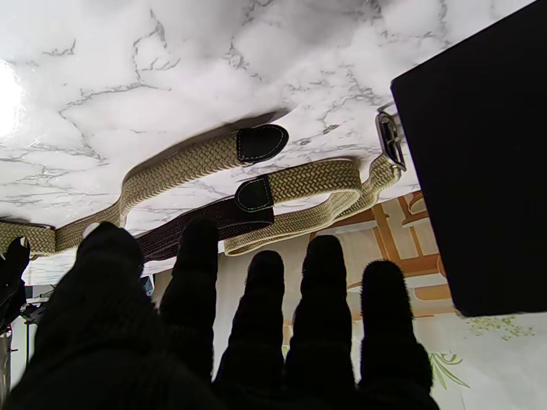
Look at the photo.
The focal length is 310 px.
Ranking the point at (427, 234) and the point at (407, 20) by depth, the farther comes out as the point at (427, 234).
Measured point to point, the point at (318, 101) and the point at (50, 27) are 6 inches apart.
The camera sees the point at (237, 143) at a depth of 9 inches.
